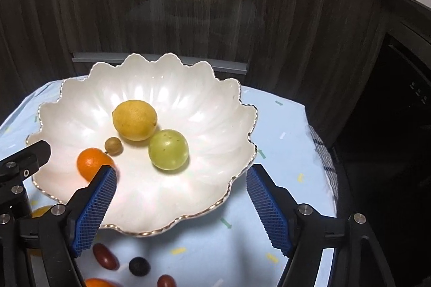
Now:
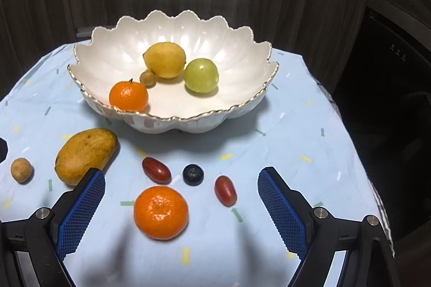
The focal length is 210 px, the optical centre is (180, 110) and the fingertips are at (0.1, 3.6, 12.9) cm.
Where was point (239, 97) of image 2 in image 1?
[208, 179]
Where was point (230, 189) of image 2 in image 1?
out of view
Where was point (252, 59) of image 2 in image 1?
[233, 126]
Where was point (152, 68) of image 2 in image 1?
[120, 130]
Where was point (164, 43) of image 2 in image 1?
[134, 101]
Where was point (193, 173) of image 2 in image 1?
[138, 267]
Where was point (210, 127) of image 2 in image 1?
[162, 230]
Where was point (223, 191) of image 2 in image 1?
out of view
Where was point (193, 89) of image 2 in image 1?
[157, 166]
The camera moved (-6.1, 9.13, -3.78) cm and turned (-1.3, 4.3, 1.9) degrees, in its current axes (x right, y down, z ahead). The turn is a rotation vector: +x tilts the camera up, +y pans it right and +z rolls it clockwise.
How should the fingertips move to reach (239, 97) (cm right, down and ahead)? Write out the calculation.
Match in image 1: (208, 179)
Lens distortion: small
With the camera's turn undone = (208, 179) rotated by (1.3, -4.3, -1.9) degrees = (194, 173)
Disparity in y = 173 - 97 = 76 px
Pixels from centre = 173 - 110 = 63 px
Depth = (focal length * move down - pixels from centre * move ahead) / disparity = (210 * 9.13 - 63 * (-3.78)) / 76 = (1917.3 - (-238.14)) / 76 = 2155.44 / 76 = 28.4 cm
Right of the camera ~ 8.1 cm
Down from the camera ~ -1.9 cm
Offset = (right, down, depth) - fingertips = (8.1, -1.9, 28.4) - (0.1, 3.6, 12.9) = (8.0, -5.5, 15.5) cm
If I closed now, would that point be between the fingertips? no
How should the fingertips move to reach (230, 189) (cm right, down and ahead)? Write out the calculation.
Match in image 1: out of view, so can't triangulate
Estimated depth ~ 18.1 cm
Right of the camera ~ 4.6 cm
Down from the camera ~ 7.3 cm
Offset = (right, down, depth) - fingertips = (4.6, 7.3, 18.1) - (0.1, 3.6, 12.9) = (4.5, 3.7, 5.2) cm
If I closed now, would that point be between the fingertips? no
